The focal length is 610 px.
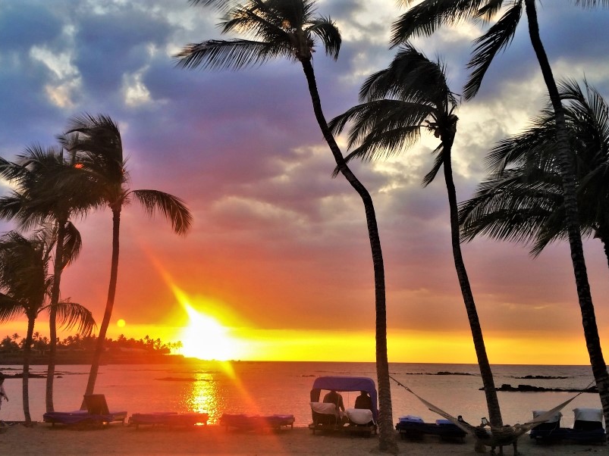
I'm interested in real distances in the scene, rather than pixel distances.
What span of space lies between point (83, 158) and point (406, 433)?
12.2 meters

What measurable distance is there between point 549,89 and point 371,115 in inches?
185

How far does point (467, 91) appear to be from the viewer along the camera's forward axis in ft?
42.1

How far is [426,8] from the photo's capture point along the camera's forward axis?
11.3 meters

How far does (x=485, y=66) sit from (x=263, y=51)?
198 inches

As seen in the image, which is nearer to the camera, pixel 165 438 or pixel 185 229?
pixel 165 438

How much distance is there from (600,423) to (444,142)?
8.31 m

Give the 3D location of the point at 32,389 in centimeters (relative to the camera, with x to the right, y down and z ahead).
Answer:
(-3011, 1790, 6629)

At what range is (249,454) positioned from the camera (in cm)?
1346

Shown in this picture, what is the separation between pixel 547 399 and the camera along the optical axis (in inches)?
2441

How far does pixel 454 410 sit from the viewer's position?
142 ft

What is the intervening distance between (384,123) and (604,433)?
32.6ft

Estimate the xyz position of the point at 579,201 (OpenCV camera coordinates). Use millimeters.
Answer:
(5802, -571, 12928)

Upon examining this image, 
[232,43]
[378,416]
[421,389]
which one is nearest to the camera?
[232,43]

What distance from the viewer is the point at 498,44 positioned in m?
11.8

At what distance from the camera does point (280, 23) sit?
14233 mm

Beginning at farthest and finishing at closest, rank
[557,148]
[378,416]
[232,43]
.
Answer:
[378,416] → [232,43] → [557,148]

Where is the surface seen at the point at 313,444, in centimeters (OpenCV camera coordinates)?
(22, 536, 1499)

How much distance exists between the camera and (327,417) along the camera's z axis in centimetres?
1682

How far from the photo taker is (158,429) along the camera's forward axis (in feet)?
56.2

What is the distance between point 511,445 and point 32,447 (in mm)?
11426

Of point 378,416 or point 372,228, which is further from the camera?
point 378,416

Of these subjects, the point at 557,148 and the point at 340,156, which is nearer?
the point at 557,148
